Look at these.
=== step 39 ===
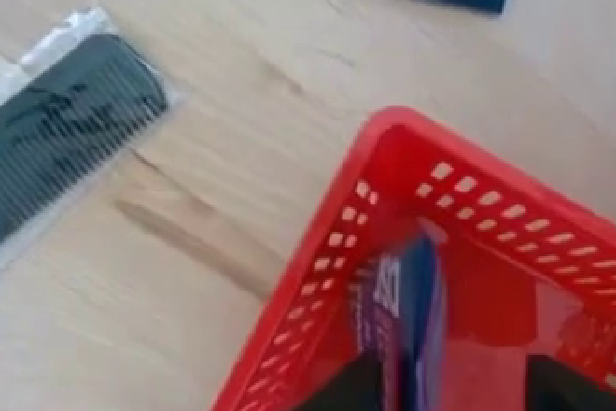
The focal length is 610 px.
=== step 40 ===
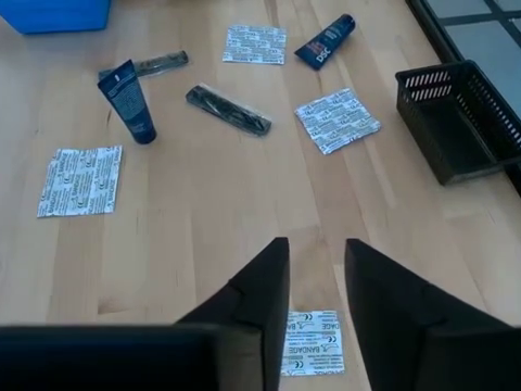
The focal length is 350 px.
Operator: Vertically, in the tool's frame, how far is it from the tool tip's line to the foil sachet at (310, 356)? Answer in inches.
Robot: Roughly 7.8 inches down.
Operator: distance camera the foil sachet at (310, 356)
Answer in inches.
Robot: Looks like 12.7 inches.
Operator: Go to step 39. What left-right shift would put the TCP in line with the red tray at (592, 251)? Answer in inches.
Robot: 1.4 inches to the right, approximately.
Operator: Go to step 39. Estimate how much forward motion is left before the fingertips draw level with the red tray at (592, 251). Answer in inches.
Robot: Roughly 1.8 inches ahead of the tips.
